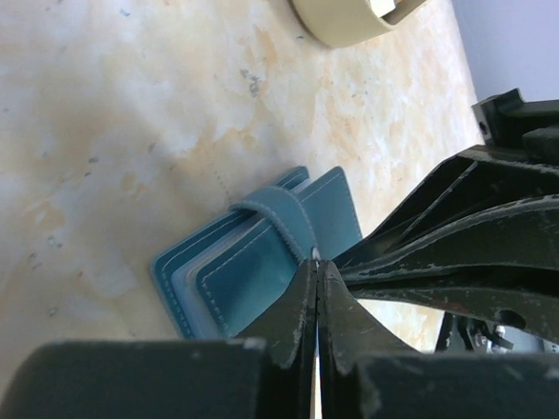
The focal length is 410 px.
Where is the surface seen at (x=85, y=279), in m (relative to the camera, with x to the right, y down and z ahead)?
(-0.058, 0.021, 0.128)

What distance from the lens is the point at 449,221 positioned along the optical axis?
15.1cm

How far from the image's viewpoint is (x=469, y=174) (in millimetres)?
150

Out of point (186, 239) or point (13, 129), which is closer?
point (13, 129)

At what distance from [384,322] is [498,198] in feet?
0.51

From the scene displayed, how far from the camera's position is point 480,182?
149 millimetres

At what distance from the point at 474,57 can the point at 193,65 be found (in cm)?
58.1

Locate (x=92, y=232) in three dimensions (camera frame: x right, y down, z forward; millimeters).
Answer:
(-57, 7, 131)

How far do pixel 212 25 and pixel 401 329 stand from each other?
234 millimetres

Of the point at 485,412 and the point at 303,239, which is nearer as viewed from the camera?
the point at 485,412

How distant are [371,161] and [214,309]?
0.604ft

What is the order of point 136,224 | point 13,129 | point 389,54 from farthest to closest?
point 389,54 → point 136,224 → point 13,129

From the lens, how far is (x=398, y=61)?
1.146ft

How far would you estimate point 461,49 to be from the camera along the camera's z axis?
53.7 cm

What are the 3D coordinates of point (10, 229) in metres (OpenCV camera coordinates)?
(-0.071, 0.005, 0.115)

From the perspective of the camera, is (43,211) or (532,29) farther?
(532,29)

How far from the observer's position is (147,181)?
14.8 centimetres

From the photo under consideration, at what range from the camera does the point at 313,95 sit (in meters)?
0.24

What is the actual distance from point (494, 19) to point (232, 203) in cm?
58.6

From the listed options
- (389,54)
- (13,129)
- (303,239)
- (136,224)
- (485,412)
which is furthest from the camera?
(389,54)

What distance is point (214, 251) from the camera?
0.487 ft

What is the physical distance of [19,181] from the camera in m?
0.12

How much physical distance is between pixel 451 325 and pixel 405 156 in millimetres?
169
